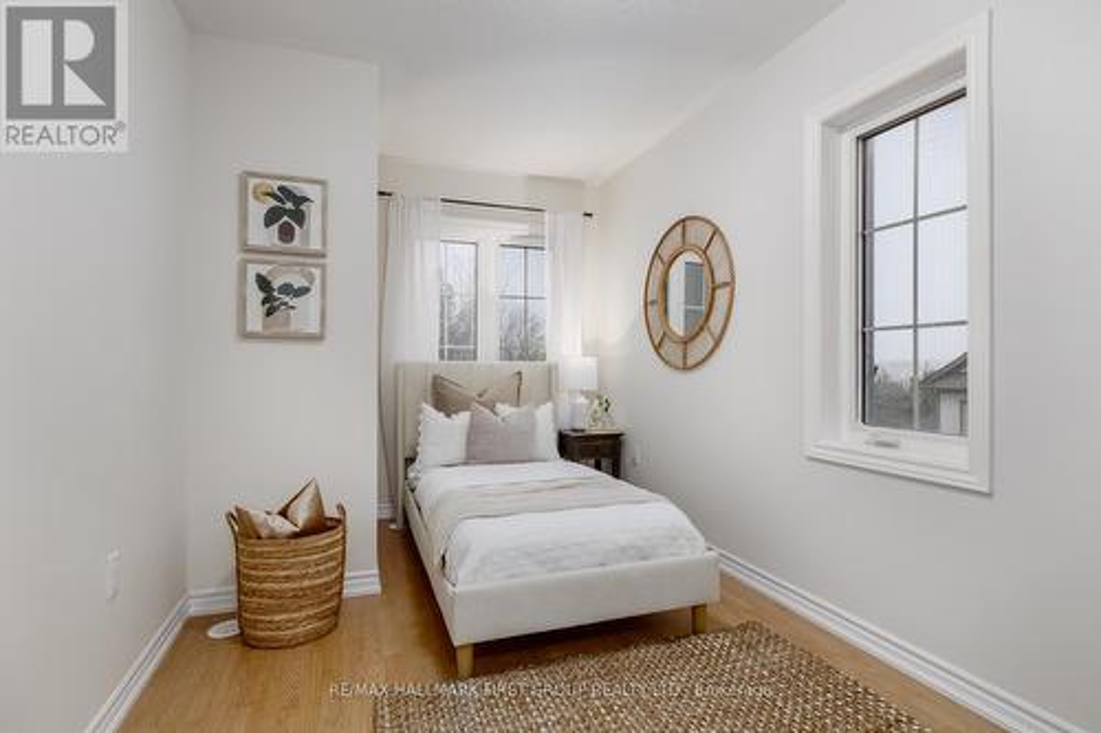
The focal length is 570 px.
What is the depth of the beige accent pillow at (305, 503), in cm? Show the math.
Edges: (280, 516), (317, 480)
True size ≈ 21.8 cm
Size in the image = √((317 - 280)² + (516 - 480)²) = 52 px
Distance = focal length · true size / size in the image = 570 · 21.8 / 52 = 239.0 cm
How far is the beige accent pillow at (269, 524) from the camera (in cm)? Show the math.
Edges: (236, 519), (298, 530)
True size ≈ 25.7 cm
Size in the image = √((298 - 236)² + (530 - 519)²) = 63 px
Distance = focal length · true size / size in the image = 570 · 25.7 / 63 = 232.5 cm
